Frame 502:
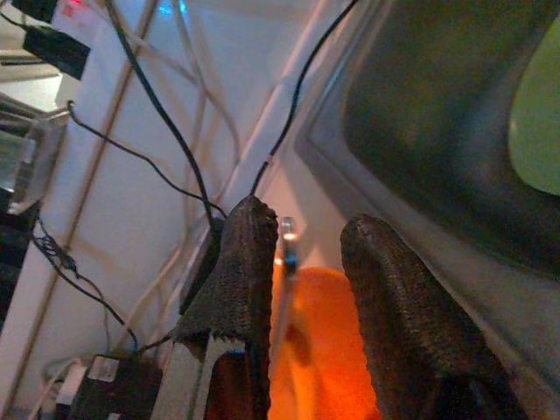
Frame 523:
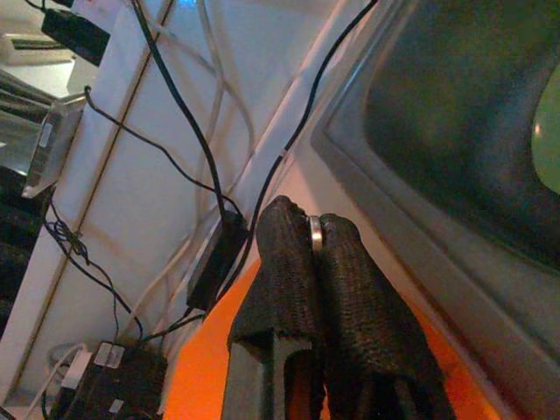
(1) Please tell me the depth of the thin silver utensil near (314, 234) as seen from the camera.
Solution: 87 millimeters
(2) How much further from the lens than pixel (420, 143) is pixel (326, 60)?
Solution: 100 millimeters
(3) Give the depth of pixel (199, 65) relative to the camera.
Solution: 398 millimeters
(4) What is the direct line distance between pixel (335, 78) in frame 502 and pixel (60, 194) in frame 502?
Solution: 352 millimeters
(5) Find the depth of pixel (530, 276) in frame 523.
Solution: 134 millimeters
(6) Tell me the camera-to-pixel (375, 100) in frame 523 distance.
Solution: 329 millimeters
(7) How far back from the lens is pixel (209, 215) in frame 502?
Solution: 429 millimeters
